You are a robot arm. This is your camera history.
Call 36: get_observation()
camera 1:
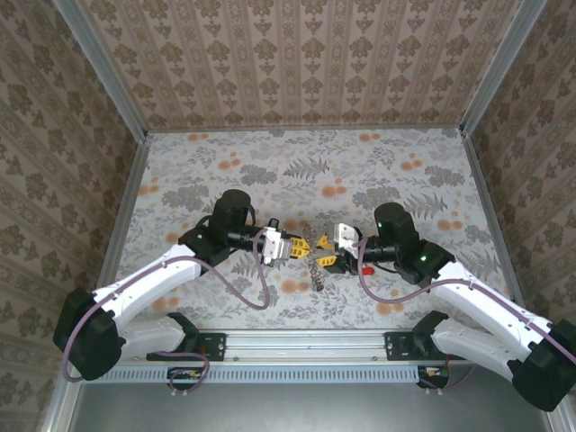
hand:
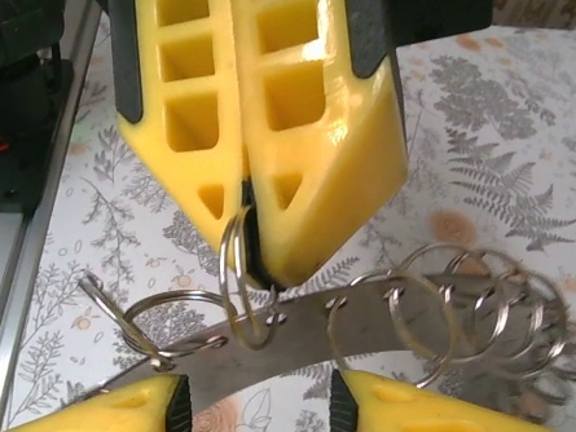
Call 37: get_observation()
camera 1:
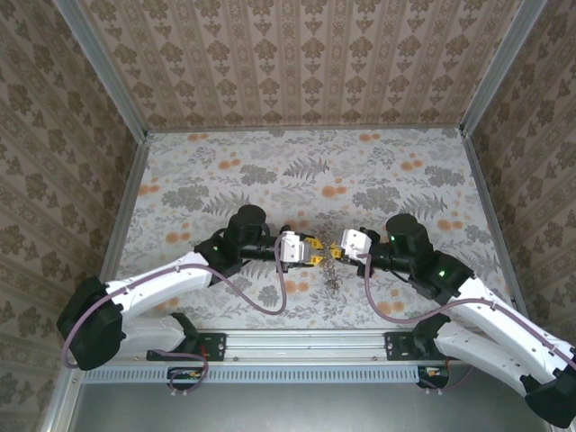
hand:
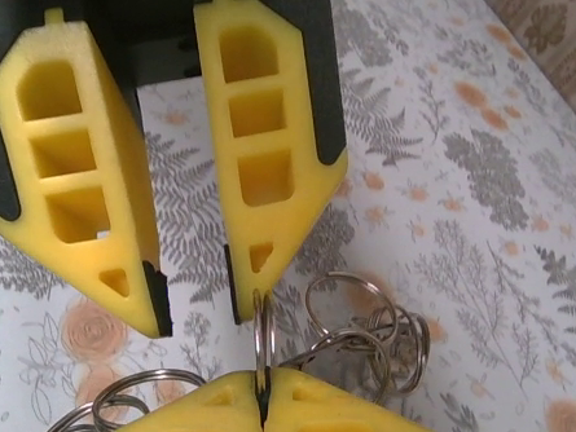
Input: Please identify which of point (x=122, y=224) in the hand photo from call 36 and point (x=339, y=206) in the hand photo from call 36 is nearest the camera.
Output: point (x=339, y=206) in the hand photo from call 36
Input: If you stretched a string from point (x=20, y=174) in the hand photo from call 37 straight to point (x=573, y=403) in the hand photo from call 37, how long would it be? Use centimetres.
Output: 42.2
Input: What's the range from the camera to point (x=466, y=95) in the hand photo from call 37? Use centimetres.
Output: 59.0
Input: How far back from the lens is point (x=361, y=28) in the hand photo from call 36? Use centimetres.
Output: 8.2
